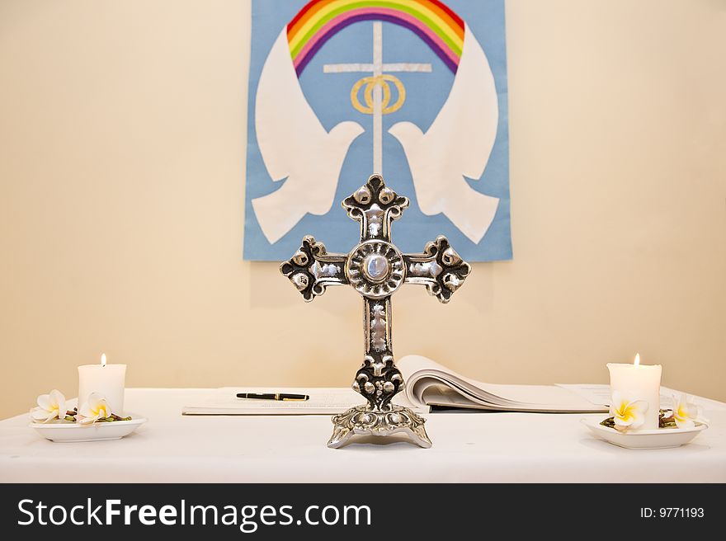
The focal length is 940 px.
Question: Say whether the black pen at (272, 396) is located less than 4m from the camera that shot this. True or false?
Answer: True.

Question: Which sits in front relative to the camera, the open book at (487, 395) or the white ceramic dish at (644, 436)?
Answer: The white ceramic dish.

Question: Guess how far the ornate cross stand at (376, 291) is from the lens.
Answer: 1.38m.

Question: How far is the black pen at (272, 396) away from the ornate cross stand at (376, 291)?
Answer: 0.50m.

Question: does the white candle at (638, 387) sit further than 2m away from the lens
True or false?
Answer: False.

Question: 1.9m: is the spot at (430, 275) farther than that from the camera? True or false?
Answer: False.

